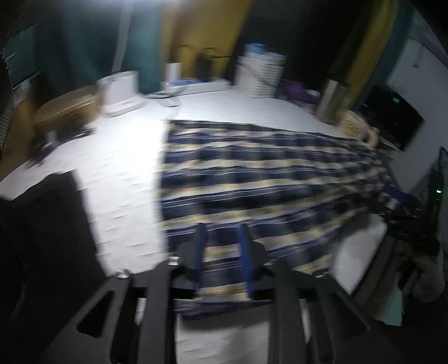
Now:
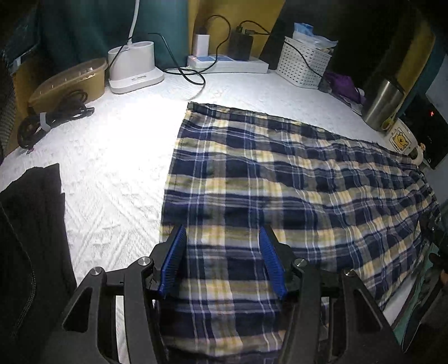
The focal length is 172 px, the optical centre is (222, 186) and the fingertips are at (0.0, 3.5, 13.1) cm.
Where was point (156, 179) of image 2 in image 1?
[151, 178]
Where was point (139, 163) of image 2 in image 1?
[138, 167]
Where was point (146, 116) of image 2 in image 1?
[138, 132]
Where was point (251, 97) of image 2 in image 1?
[213, 112]
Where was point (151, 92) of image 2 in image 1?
[138, 114]
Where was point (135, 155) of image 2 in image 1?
[134, 162]
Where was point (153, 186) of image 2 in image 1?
[149, 187]
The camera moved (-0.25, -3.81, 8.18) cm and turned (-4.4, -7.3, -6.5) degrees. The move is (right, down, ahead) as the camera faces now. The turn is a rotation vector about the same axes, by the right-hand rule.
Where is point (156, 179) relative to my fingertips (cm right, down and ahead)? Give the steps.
Same point in image 1: (151, 178)
Lens distortion: small
With the camera's turn undone = (151, 178) rotated by (4.4, 7.3, 6.5) degrees = (177, 159)
Parallax in x = 177 − 156 = 21 px
Pixels from centre = 177 − 222 = -45 px
Depth = (focal length × move right − pixels from centre × move ahead) / parallax = (172 × (-0.25) − (-45) × 8.18) / 21 = (-43 − (-368.1)) / 21 = 325.1 / 21 = 15.5 cm
Right of the camera ≈ -6.3 cm
Down from the camera ≈ -0.7 cm
Offset = (right, down, depth) − fingertips = (-6.3, -0.7, 15.5) − (0.0, 3.5, 13.1) = (-6.3, -4.2, 2.4) cm
Between the fingers? no
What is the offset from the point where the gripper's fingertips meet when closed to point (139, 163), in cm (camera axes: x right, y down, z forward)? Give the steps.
Same point in image 1: (138, 167)
Lens distortion: too large to triangulate
Depth by eye ≈ 15.3 cm
Right of the camera ≈ -8.0 cm
Down from the camera ≈ -2.3 cm
Offset = (right, down, depth) − fingertips = (-8.0, -2.3, 15.3) − (0.0, 3.5, 13.1) = (-8.0, -5.8, 2.2) cm
Between the fingers? no
